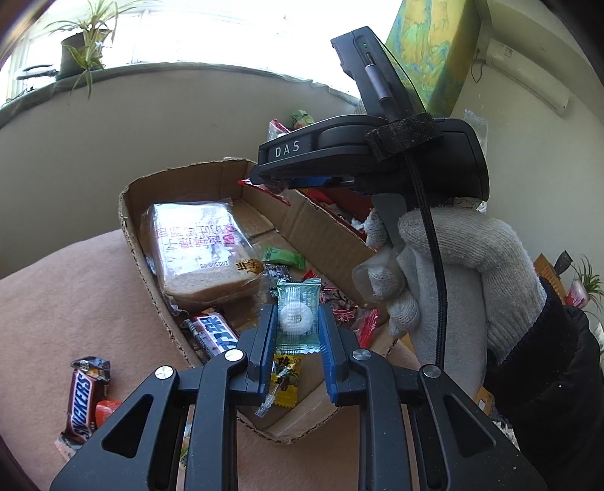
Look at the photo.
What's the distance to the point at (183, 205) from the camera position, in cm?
Around 20.8 cm.

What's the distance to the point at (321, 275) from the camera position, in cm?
Around 25.2 cm.

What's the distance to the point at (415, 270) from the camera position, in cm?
Around 11.0 cm.

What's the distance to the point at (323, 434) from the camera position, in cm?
Around 13.5 cm.

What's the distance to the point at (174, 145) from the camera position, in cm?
Around 52.3 cm.

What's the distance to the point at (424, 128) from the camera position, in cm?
Around 7.3 cm.

